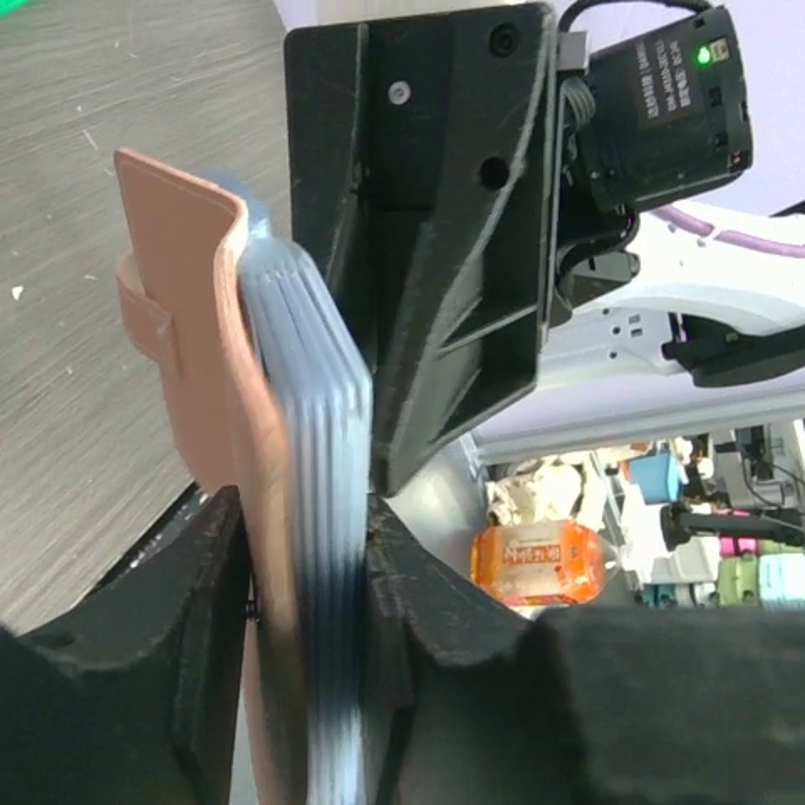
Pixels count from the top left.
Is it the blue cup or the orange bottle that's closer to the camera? orange bottle
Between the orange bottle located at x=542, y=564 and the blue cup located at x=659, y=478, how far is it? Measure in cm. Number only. 84.4
